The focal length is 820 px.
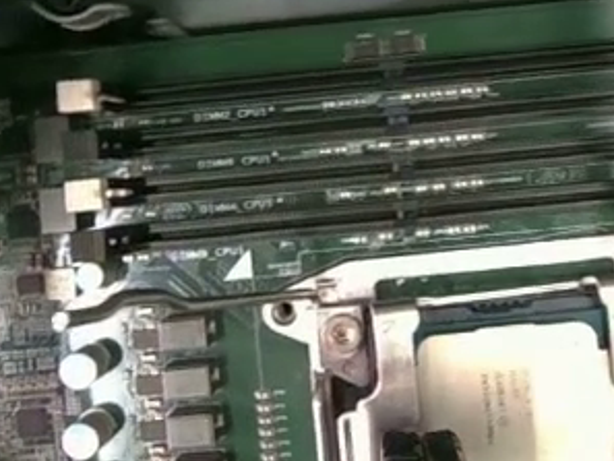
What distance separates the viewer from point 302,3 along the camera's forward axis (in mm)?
174

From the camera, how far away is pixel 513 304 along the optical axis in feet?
0.578

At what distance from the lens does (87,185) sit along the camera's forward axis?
0.549 feet

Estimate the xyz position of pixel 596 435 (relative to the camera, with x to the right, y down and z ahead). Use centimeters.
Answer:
(6.1, 4.3, 17.3)

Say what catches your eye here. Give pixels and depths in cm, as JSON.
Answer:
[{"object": "thin locking lever", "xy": [197, 302], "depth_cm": 18.5}]

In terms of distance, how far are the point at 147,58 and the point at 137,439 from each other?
8.4 cm

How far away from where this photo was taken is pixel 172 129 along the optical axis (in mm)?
183

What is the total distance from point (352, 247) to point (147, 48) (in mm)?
64

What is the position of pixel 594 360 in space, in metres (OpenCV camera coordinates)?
(0.061, 0.027, 0.172)

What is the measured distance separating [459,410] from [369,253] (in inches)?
1.51

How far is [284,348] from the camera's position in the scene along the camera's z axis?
0.186 m

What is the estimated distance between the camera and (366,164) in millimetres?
180

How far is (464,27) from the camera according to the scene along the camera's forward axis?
0.581 feet

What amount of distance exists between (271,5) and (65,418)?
102 millimetres

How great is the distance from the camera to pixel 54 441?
0.192m
